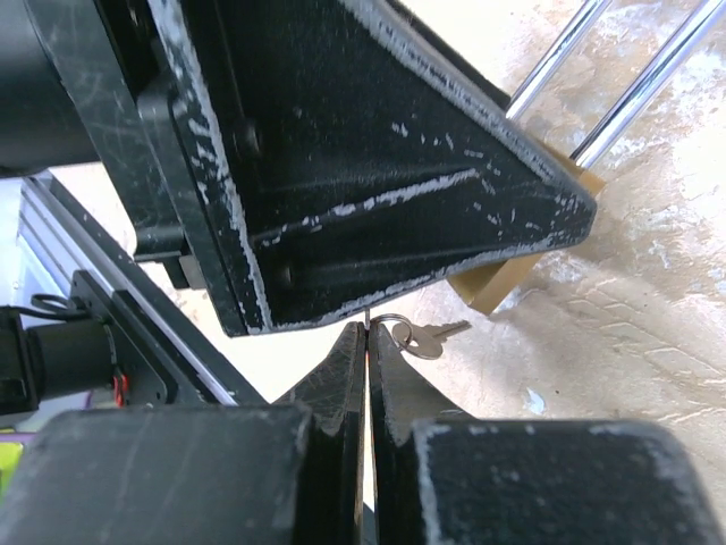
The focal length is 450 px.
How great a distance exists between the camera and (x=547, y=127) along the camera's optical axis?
0.173 meters

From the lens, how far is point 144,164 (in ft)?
0.268

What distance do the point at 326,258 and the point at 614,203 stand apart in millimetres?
118

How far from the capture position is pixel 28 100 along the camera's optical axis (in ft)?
0.266

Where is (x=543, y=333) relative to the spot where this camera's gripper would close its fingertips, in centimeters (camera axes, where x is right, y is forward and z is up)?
(7.0, 2.9, -0.4)

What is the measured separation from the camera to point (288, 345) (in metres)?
0.273

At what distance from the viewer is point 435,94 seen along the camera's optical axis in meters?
0.079

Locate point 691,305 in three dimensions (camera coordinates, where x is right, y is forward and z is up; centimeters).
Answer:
(10.7, 14.8, -0.9)

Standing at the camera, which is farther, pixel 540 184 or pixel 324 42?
pixel 540 184

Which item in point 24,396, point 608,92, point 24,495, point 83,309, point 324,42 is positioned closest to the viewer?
point 24,495

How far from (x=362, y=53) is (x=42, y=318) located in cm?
42.1

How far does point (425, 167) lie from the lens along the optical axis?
0.291ft

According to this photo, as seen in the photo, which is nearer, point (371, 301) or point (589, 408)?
point (371, 301)

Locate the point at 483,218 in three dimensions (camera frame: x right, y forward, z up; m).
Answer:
(0.025, 0.099, 0.013)

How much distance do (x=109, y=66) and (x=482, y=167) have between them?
0.068 metres

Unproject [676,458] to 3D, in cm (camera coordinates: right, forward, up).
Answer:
(2.2, 3.2, -1.3)

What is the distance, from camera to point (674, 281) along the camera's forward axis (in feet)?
0.495

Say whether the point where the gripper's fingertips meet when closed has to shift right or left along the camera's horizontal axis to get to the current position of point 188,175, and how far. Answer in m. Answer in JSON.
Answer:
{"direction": "left", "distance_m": 0.026}

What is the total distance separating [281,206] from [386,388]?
0.134 ft

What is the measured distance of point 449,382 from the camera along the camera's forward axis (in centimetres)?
20.6

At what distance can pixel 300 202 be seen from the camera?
8.4cm

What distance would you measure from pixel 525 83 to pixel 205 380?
0.298m

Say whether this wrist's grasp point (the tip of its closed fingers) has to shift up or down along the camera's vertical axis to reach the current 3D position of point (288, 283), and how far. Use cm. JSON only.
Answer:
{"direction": "up", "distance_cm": 1.7}

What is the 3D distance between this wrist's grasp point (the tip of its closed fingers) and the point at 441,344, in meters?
0.066

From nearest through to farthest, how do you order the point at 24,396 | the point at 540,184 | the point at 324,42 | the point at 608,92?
1. the point at 324,42
2. the point at 540,184
3. the point at 608,92
4. the point at 24,396

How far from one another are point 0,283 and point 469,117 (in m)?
0.710

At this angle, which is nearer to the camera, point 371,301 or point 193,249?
point 193,249
